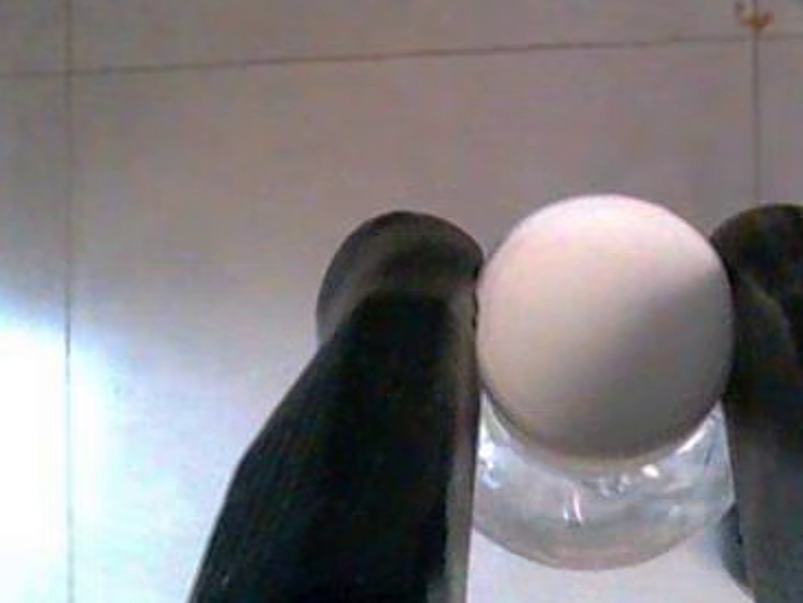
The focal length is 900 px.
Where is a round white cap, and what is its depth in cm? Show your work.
Position in the image: (606, 324)
Endpoints: (605, 196), (605, 458)
Apparent span = 458 - 196 = 262 px
Physical span: about 2.6 cm
Depth = focal length * physical span / apparent span = 900 * 2.6 / 262 = 8.9 cm
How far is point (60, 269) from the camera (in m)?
0.735
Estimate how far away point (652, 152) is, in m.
0.648
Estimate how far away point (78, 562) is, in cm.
73.2
